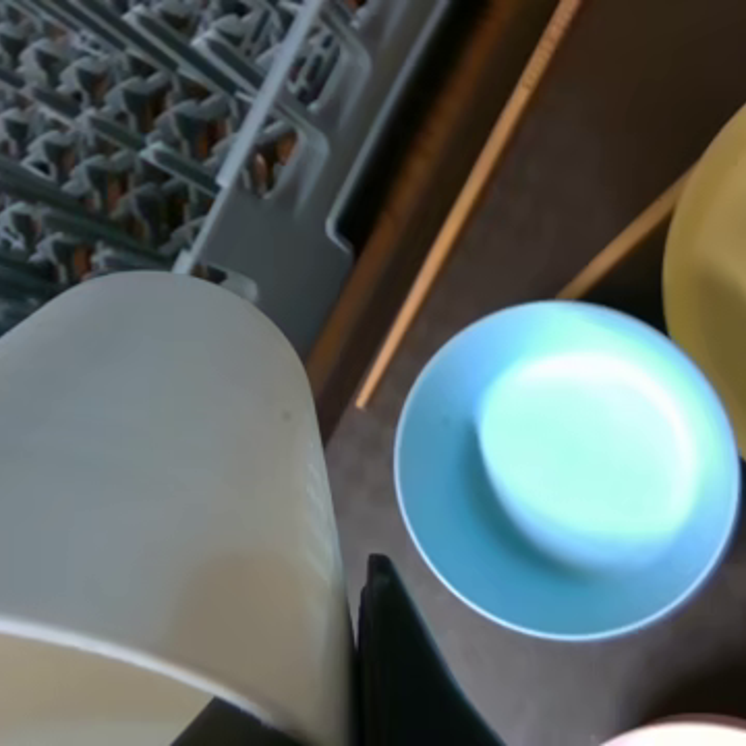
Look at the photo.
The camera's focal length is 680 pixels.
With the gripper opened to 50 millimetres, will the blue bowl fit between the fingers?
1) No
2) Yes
1
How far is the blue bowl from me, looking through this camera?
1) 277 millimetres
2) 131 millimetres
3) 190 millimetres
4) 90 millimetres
1
